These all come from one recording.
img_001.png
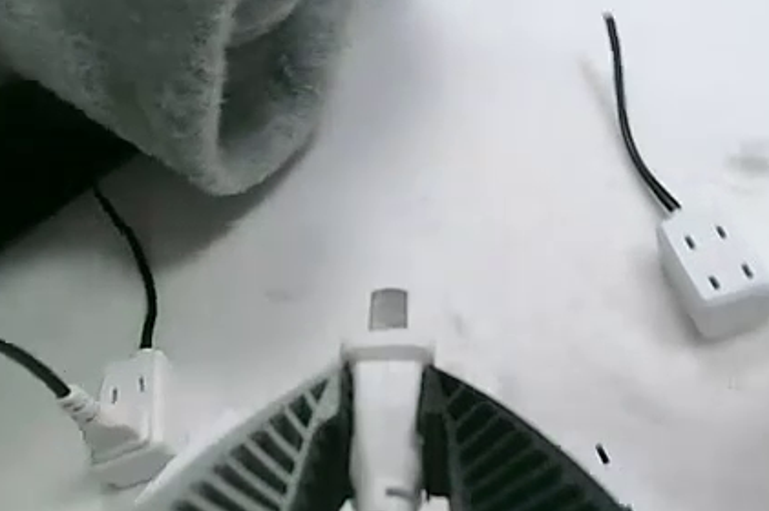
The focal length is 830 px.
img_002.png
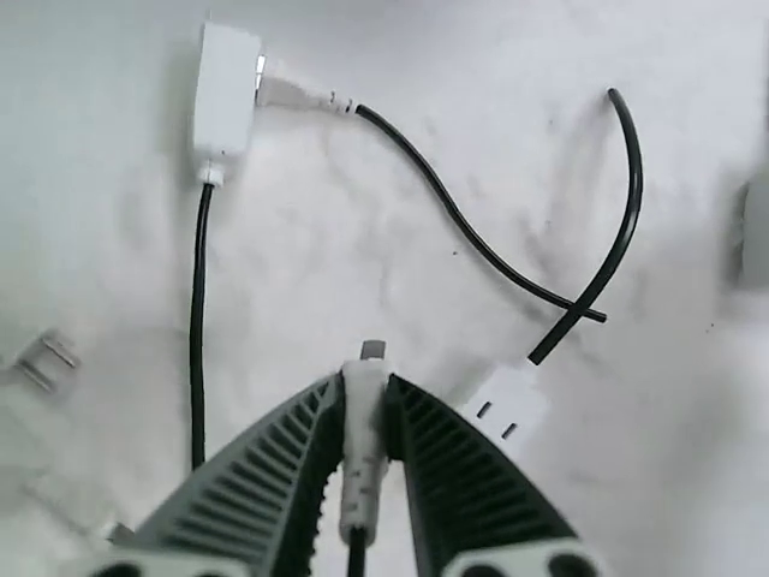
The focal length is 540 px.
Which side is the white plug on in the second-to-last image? right
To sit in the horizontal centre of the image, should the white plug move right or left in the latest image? right
